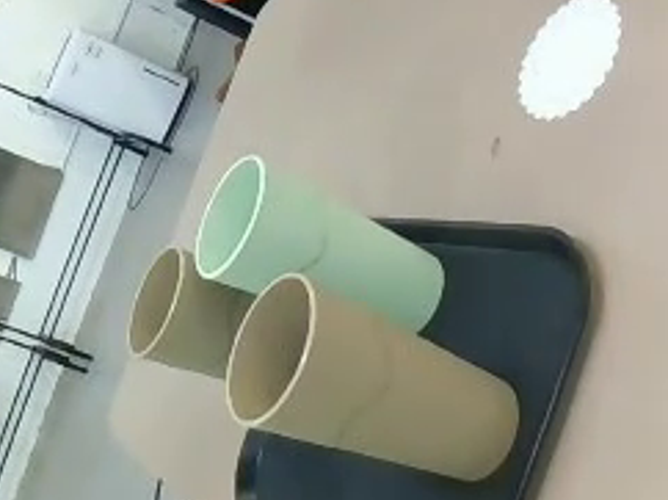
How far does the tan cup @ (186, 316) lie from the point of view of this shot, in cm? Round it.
69 cm
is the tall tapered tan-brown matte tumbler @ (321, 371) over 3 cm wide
Yes
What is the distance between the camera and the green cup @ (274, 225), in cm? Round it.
61 cm
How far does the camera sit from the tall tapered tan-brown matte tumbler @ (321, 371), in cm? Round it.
50 cm
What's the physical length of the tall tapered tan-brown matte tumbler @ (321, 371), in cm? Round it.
17 cm
